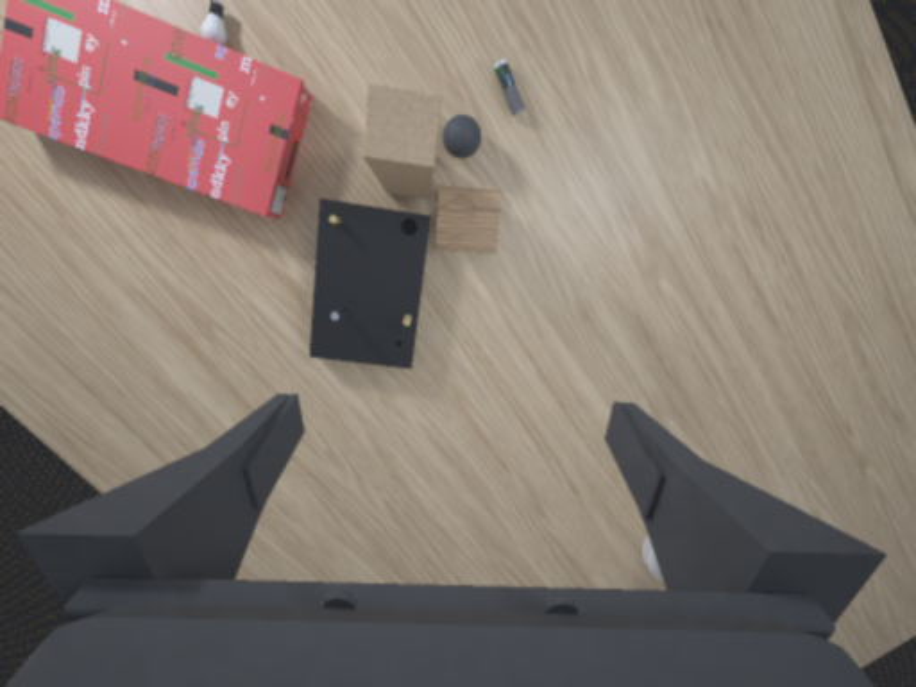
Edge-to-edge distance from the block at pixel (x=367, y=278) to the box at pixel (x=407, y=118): 2 cm
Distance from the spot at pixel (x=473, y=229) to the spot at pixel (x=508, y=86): 14 cm
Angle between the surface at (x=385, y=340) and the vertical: 90 deg
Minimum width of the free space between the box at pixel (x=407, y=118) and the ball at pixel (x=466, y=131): 1 cm
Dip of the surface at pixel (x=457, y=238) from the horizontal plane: 0 deg
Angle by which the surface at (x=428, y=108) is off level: 0 deg
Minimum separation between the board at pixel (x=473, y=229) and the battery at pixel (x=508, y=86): 7 cm
